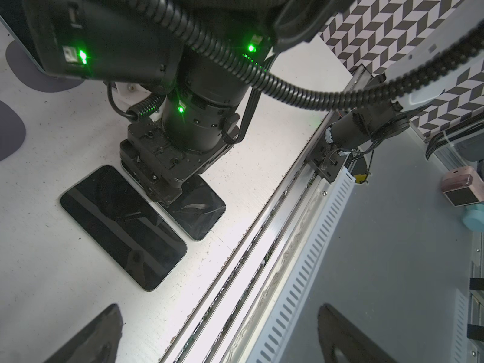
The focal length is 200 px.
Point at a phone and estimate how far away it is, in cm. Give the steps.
Pixel: (103, 203)
Edge pixels: (82, 180), (169, 271)
Apparent size = √((169 - 82)² + (271 - 180)²) = 126 px
Physical size ≈ 14.8 cm
Depth = focal length · physical size / apparent size = 200 · 14.8 / 126 = 23.5 cm
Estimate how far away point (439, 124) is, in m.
0.541
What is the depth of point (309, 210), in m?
0.361
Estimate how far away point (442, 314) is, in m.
0.416
